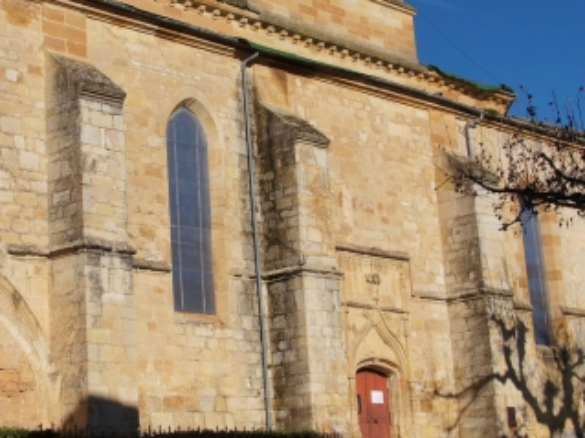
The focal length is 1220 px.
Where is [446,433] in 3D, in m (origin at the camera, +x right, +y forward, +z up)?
(3.19, 26.15, -4.49)

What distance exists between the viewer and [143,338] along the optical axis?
20616mm

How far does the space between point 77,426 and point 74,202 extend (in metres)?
3.54

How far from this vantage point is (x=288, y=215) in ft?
75.8

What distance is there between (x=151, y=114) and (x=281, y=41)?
522 cm

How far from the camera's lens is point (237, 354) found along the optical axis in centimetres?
2227

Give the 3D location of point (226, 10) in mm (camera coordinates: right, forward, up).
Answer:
(-1373, 25354, 4377)

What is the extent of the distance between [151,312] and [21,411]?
3.20m

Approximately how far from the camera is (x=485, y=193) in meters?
27.5

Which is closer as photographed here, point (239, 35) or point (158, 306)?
point (158, 306)

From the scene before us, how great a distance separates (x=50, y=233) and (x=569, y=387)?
51.0 feet

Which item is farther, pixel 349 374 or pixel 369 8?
pixel 369 8

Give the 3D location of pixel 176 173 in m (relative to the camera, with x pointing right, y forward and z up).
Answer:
(-2.13, 22.44, 0.85)

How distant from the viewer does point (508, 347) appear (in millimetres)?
26913

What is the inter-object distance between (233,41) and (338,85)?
320cm

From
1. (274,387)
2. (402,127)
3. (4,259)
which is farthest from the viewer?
(402,127)

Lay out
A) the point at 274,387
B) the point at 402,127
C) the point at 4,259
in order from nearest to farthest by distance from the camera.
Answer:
1. the point at 4,259
2. the point at 274,387
3. the point at 402,127

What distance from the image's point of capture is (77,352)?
18.6m

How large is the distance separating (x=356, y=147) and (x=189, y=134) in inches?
178

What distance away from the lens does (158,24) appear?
22535 millimetres

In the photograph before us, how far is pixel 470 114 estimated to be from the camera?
29149 millimetres

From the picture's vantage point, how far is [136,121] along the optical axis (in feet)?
71.7
